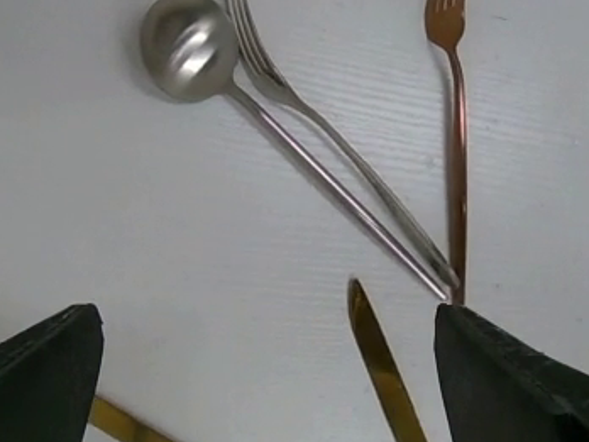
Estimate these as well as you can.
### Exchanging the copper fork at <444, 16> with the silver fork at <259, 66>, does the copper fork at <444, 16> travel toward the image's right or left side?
left

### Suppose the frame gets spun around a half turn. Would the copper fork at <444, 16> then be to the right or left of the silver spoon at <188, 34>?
left

